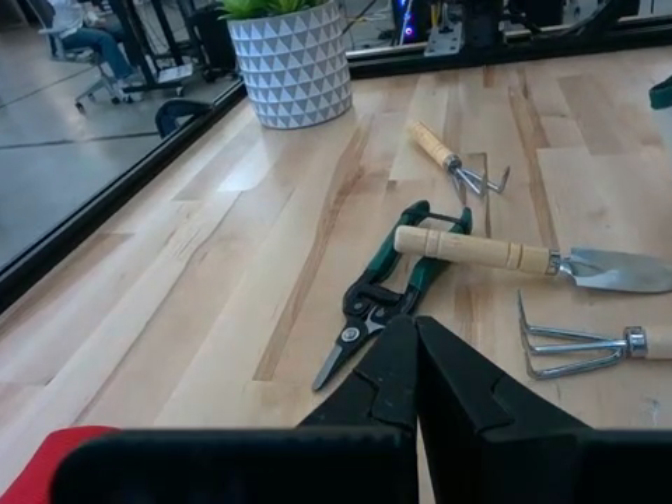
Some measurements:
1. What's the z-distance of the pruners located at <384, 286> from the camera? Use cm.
29.5 centimeters
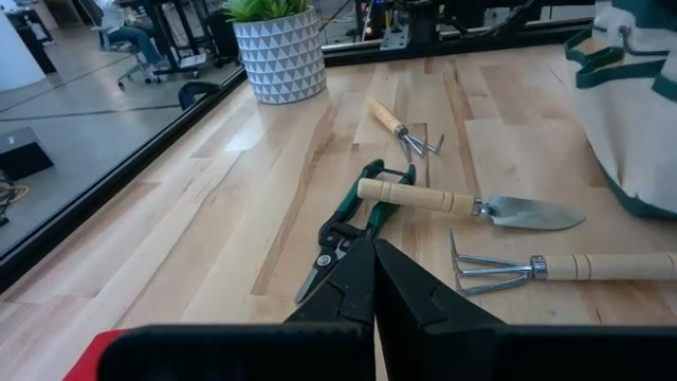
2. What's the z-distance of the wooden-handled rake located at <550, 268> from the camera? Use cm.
21.6 centimeters
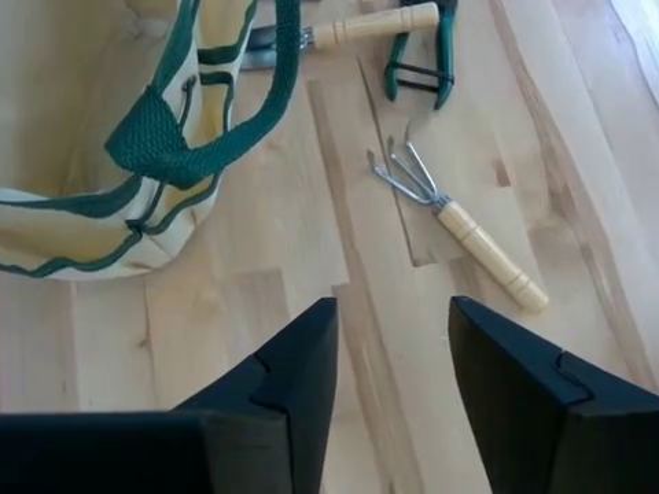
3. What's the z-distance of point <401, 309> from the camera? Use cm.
29.9 centimeters
